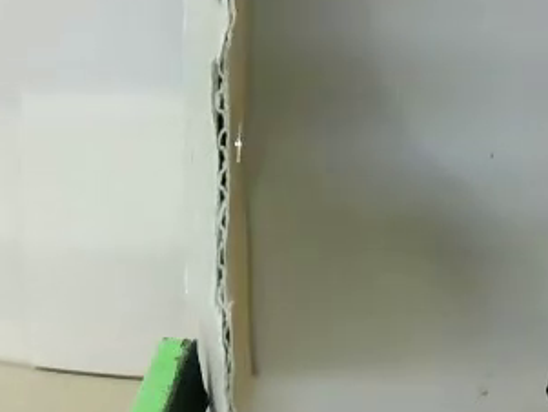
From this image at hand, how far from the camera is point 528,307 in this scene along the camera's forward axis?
0.313m

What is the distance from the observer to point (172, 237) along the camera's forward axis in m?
0.334

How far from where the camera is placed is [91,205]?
341 millimetres

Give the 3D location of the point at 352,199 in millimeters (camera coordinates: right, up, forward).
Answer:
(38, 3, 323)

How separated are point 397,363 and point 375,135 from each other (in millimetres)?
116

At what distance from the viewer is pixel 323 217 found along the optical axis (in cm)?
32.6

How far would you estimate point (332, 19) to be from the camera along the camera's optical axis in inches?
12.49

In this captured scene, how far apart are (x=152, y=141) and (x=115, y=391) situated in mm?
129

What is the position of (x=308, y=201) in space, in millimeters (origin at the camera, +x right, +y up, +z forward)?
(17, 2, 327)

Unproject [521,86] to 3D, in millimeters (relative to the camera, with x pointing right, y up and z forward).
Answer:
(121, 58, 305)

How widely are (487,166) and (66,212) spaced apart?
0.219 meters

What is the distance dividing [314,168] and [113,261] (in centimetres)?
11.6

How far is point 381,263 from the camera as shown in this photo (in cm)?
32.3

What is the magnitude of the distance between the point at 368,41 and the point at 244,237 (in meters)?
0.115

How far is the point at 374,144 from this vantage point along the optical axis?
0.319 meters

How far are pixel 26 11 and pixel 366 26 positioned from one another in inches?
7.37

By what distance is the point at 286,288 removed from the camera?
1.089 feet

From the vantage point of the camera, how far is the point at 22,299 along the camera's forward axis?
1.158ft
